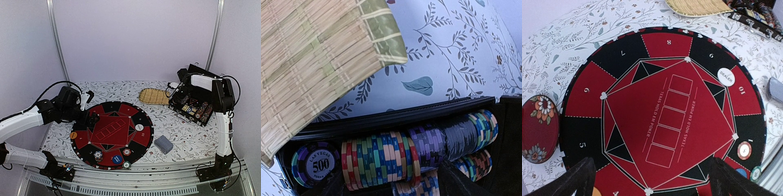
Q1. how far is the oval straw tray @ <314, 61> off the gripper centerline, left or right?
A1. 0.050 meters to the left

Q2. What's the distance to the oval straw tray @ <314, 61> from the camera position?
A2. 0.075 meters

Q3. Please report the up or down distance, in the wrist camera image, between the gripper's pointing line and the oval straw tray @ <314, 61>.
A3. 0.075 meters up

